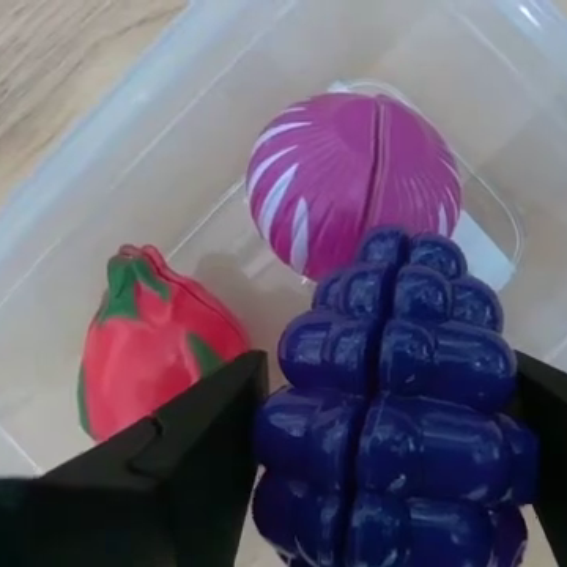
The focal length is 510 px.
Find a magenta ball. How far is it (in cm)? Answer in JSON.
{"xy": [352, 170], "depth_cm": 11.1}
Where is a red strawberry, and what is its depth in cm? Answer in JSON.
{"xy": [155, 337], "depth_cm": 12.3}
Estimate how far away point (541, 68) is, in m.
0.156
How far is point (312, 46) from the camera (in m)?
0.158
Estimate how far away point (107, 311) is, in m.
0.127
